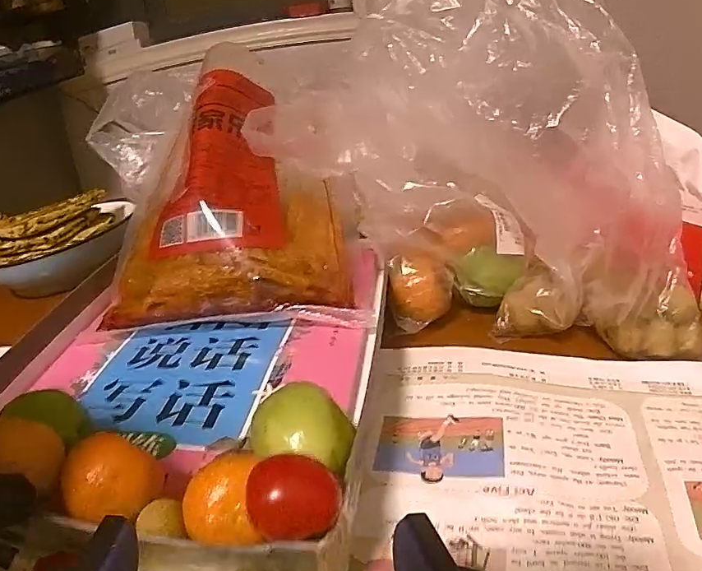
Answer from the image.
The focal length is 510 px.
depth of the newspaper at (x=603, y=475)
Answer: The camera is 20.4 centimetres from the newspaper at (x=603, y=475).
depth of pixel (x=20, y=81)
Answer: The camera is 87.7 centimetres from pixel (x=20, y=81).
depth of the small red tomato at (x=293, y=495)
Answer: The camera is 13.4 centimetres from the small red tomato at (x=293, y=495).
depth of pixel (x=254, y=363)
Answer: The camera is 28.4 centimetres from pixel (x=254, y=363).
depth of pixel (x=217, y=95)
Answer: The camera is 36.4 centimetres from pixel (x=217, y=95).
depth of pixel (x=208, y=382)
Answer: The camera is 26.8 centimetres from pixel (x=208, y=382).
